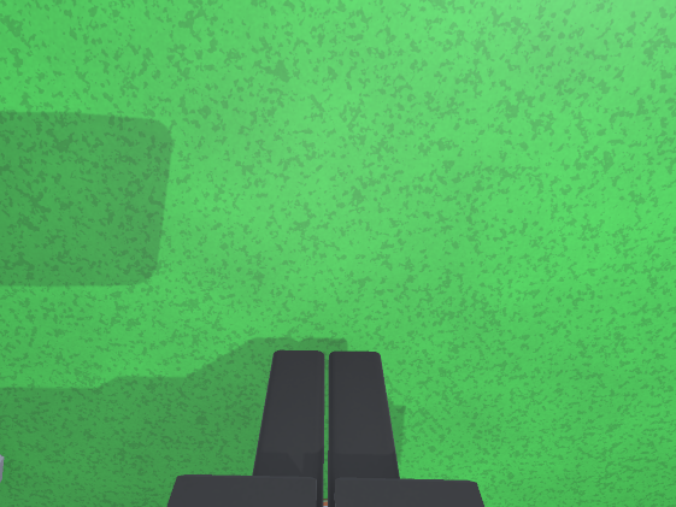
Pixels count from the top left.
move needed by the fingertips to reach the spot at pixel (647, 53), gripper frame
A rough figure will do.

63 mm right; 75 mm up; 13 mm forward

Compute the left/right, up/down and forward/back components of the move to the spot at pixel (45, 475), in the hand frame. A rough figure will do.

89 mm left; 50 mm down; 7 mm forward

